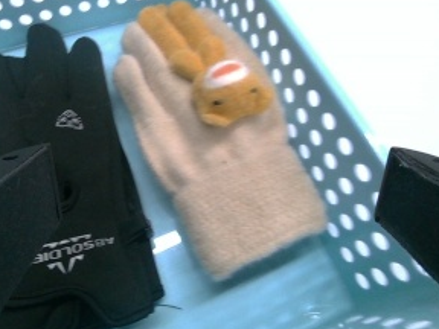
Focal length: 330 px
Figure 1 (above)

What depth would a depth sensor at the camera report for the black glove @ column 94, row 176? around 0.181m
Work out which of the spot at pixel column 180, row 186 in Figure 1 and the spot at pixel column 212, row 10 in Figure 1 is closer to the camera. the spot at pixel column 180, row 186 in Figure 1
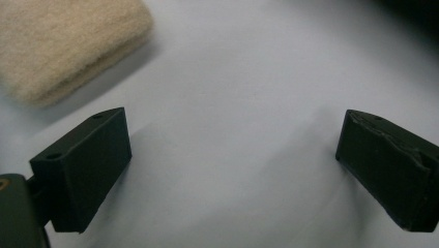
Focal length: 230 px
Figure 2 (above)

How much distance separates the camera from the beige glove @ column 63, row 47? around 0.095m
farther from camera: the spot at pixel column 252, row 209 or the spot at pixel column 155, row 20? the spot at pixel column 155, row 20
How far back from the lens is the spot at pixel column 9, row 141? around 0.100m
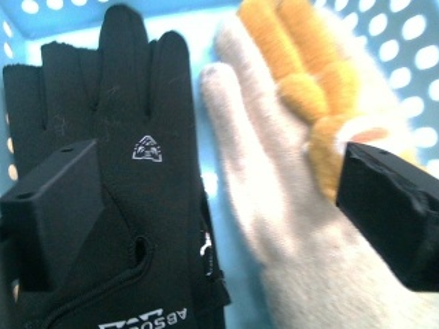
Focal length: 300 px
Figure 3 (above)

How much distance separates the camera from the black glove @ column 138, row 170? around 0.138m
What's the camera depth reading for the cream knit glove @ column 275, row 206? around 0.139m
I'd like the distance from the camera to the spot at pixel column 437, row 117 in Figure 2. around 0.110m
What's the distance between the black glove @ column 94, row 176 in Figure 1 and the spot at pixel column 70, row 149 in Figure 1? around 0.020m
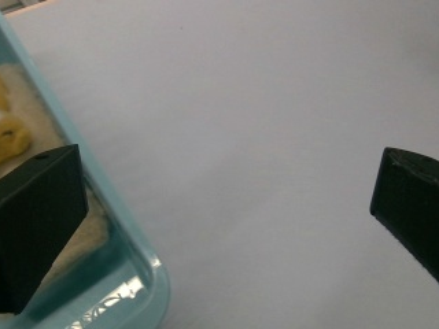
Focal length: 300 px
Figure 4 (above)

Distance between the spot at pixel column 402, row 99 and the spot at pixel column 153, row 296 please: around 0.308m
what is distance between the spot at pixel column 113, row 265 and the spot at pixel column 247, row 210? around 0.101m
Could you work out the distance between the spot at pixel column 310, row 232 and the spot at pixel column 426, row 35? around 0.316m
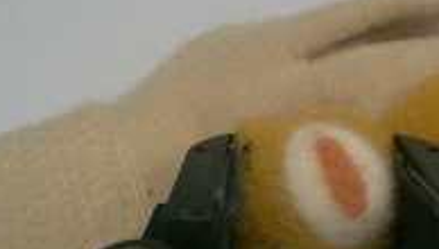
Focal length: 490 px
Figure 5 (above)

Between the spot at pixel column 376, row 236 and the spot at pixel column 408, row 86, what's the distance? around 0.046m
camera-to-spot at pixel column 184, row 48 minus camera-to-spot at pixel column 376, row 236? around 0.087m
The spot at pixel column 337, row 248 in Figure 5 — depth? around 0.087m
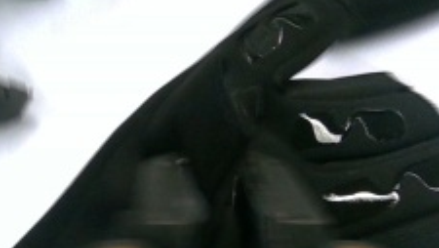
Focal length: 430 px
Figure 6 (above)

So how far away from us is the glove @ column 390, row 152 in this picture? around 0.125m
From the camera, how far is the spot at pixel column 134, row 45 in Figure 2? around 0.115m
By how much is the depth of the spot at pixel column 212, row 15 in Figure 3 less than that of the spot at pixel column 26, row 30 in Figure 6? 0.034m
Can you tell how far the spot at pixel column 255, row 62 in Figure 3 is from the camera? around 0.160m
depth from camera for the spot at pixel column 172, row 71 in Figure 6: around 0.208m
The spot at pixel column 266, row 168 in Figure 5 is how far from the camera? around 0.093m
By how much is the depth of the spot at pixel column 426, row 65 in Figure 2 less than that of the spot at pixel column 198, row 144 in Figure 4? 0.128m
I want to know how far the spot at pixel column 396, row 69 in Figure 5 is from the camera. around 0.122m
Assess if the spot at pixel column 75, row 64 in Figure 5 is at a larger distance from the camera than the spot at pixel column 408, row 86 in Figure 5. yes
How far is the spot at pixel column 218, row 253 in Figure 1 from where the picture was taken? around 0.169m
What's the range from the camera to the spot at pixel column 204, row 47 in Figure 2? around 0.124m
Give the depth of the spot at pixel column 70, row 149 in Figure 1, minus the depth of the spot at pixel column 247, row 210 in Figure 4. -0.042m
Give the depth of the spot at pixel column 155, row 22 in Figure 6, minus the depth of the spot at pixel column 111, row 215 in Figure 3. 0.098m
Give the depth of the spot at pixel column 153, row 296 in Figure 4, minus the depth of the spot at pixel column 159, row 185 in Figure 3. -0.031m
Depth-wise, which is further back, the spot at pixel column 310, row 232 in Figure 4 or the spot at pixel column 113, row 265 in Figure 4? the spot at pixel column 310, row 232 in Figure 4
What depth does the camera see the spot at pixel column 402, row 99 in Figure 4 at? around 0.304m
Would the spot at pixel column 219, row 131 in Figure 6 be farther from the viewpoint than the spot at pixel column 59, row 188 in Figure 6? no
